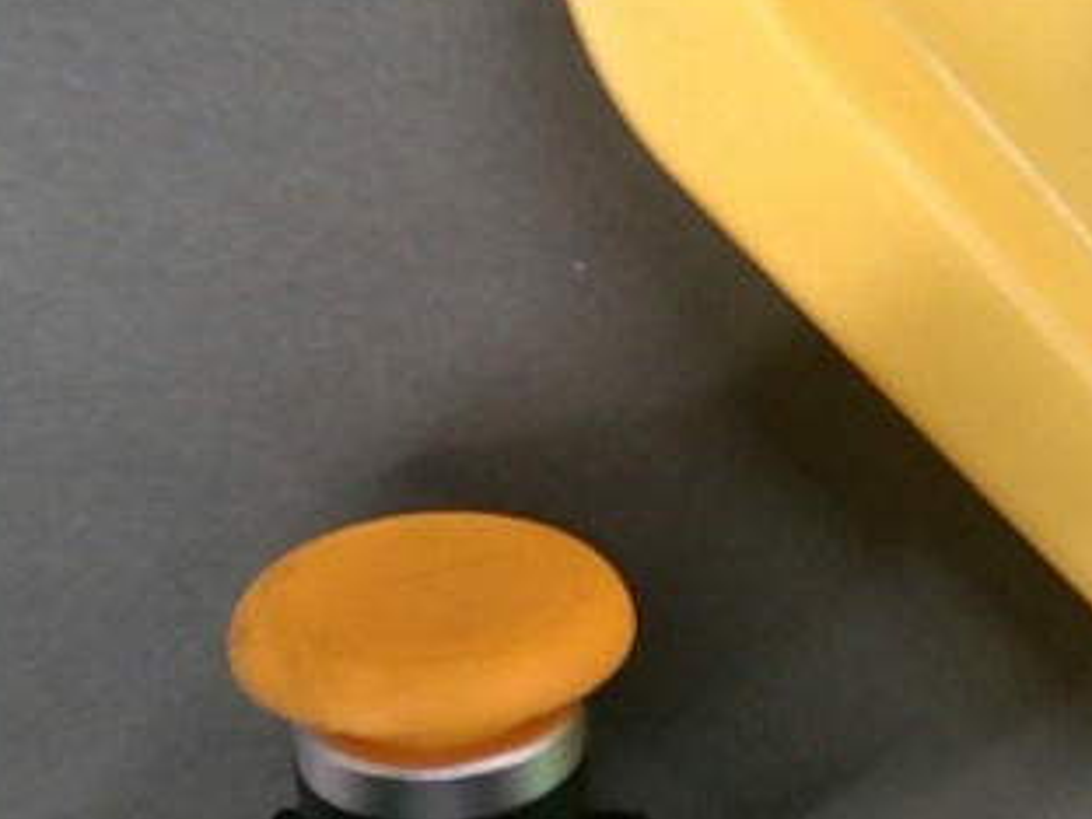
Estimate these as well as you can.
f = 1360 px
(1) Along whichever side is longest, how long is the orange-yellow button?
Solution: 4 centimetres
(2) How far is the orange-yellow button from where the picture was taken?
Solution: 13 centimetres
